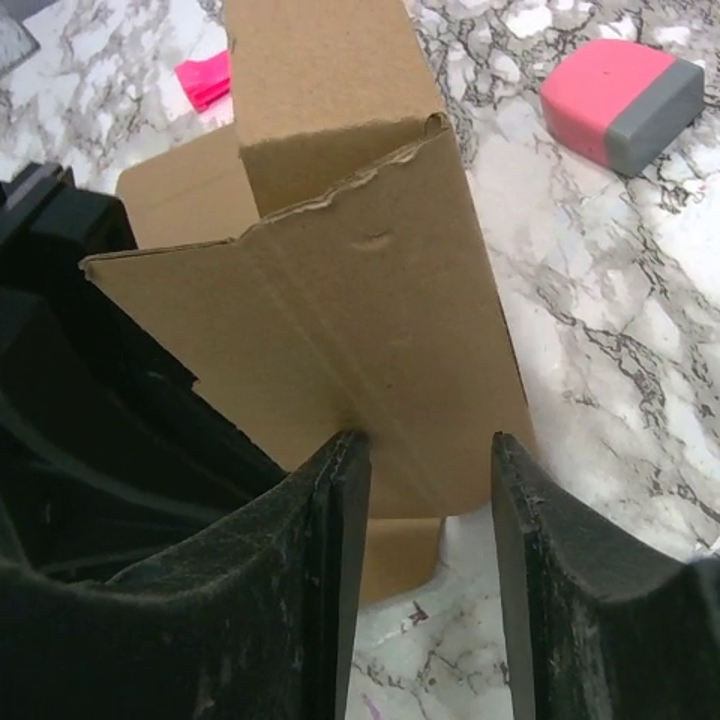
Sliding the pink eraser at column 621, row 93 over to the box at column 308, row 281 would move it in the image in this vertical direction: down.
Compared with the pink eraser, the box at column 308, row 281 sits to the left in the photo.
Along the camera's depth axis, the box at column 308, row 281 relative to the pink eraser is closer.
